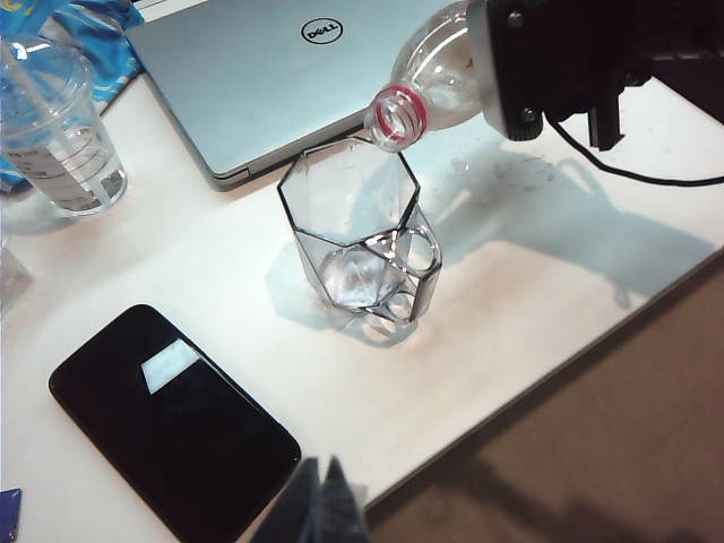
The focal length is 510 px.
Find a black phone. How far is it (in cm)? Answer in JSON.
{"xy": [189, 440], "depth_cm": 31.3}
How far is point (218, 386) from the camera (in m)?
0.329
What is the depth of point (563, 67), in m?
0.268
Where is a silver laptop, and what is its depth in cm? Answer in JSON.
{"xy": [263, 79], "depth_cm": 46.4}
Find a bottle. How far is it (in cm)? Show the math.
Pixel: (431, 93)
Edge pixels: (406, 43), (444, 126)
Size in pixels = √((444 − 406)² + (126 − 43)²) = 91 px
Physical size ≈ 5.0 cm
Distance from the camera = focal length × physical size ÷ size in pixels = 510 × 5.0 ÷ 91 = 28.0 cm
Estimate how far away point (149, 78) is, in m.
0.478
